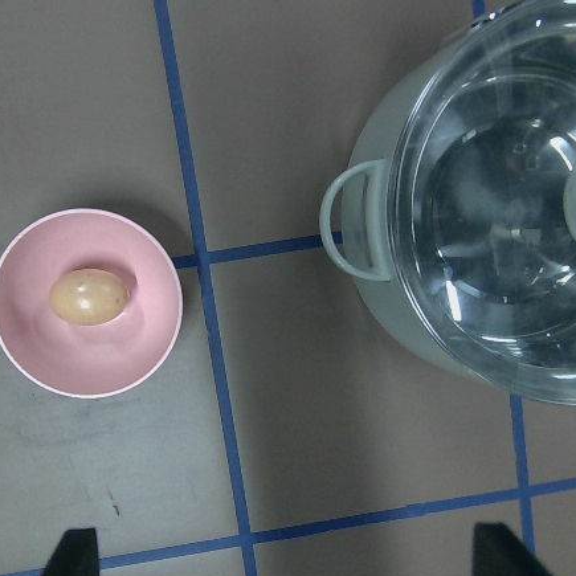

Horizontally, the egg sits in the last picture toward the left.
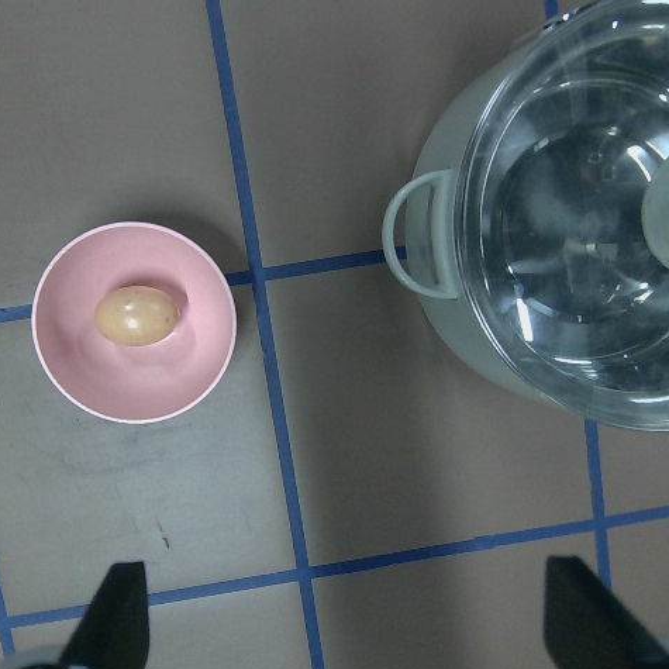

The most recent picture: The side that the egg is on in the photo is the left.
